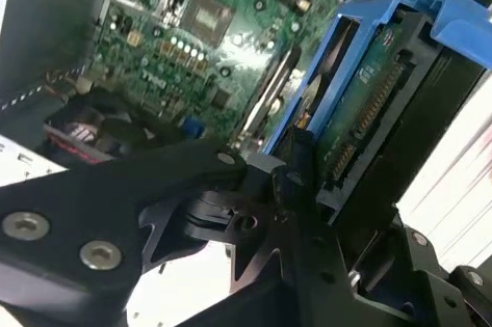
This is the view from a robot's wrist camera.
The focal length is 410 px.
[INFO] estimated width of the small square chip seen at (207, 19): 4.0 cm.
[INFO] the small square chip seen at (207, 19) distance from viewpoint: 39.6 cm.
